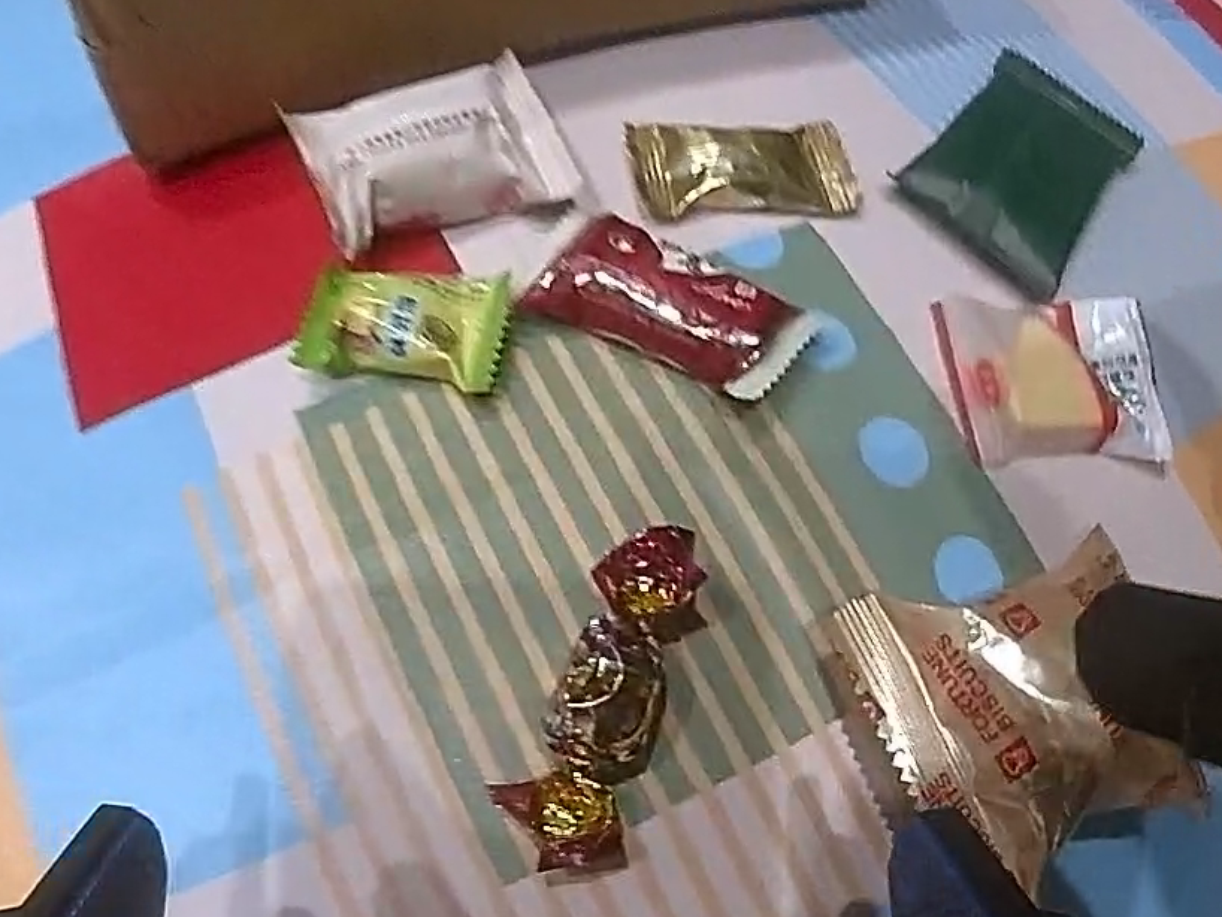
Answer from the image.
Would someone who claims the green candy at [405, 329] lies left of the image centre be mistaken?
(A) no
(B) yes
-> A
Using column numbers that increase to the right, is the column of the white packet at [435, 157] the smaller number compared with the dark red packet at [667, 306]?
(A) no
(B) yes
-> B
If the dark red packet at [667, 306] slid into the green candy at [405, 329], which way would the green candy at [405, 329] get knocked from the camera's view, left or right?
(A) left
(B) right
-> A
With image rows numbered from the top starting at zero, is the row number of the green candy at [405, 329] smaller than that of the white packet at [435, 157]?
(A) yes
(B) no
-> B
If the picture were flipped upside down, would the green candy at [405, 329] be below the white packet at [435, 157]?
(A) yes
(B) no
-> B
